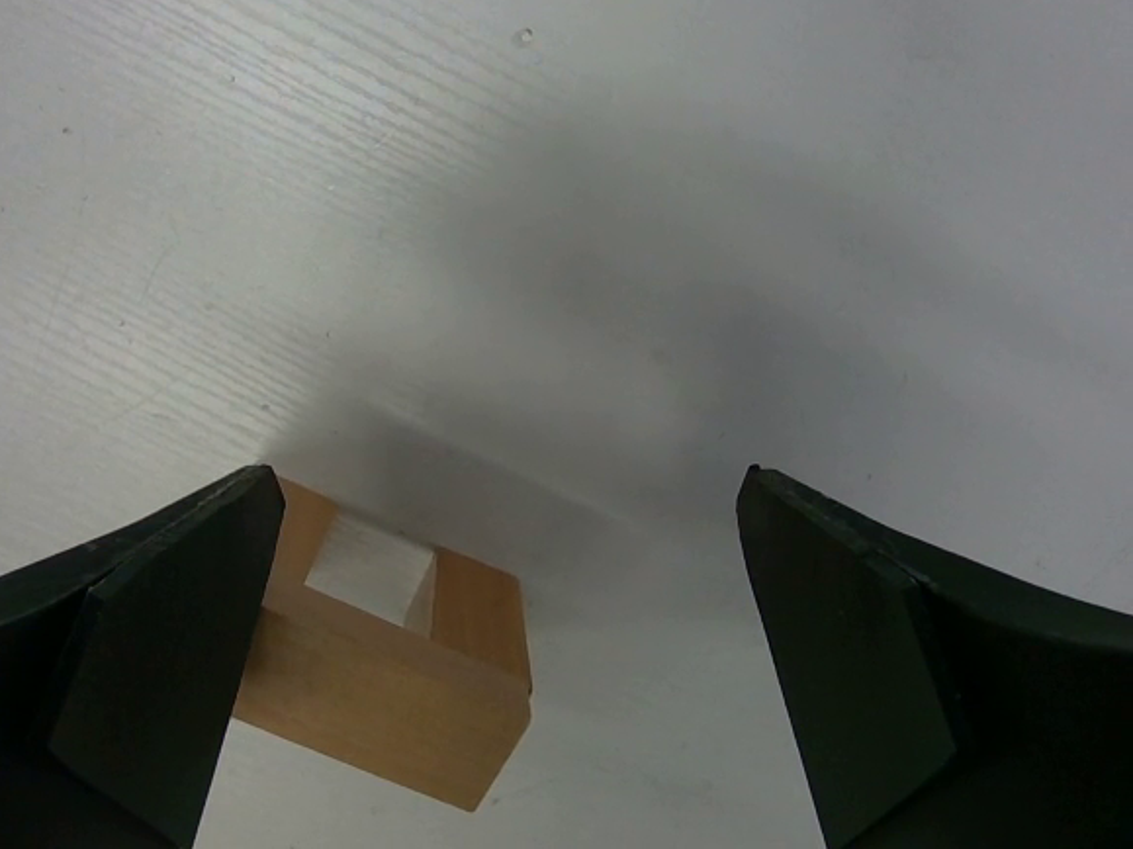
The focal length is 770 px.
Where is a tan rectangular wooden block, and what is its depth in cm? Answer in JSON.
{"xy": [339, 681], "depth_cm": 14.6}
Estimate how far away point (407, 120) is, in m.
0.181
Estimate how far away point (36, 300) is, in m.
0.188
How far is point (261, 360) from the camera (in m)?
0.194
